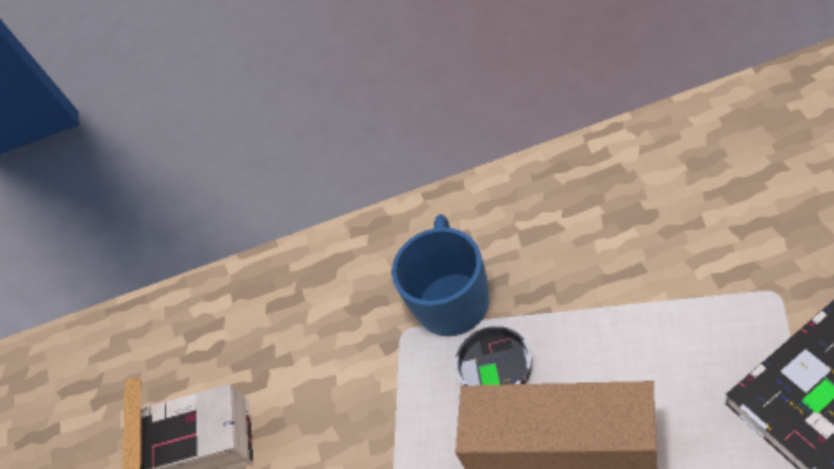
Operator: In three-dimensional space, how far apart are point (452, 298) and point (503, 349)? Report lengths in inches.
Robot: 2.8
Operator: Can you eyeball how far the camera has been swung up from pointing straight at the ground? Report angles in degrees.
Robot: 39
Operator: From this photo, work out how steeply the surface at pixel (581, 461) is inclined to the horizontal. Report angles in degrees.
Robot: 90
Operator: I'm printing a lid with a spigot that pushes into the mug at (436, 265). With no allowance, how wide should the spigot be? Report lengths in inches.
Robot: 2.8
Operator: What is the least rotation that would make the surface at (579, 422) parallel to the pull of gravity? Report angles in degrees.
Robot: 90
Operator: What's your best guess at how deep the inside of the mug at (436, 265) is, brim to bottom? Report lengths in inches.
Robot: 2.5
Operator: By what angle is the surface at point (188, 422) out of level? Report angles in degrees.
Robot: 0
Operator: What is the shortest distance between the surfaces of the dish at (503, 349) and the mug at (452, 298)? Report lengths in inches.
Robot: 0.4
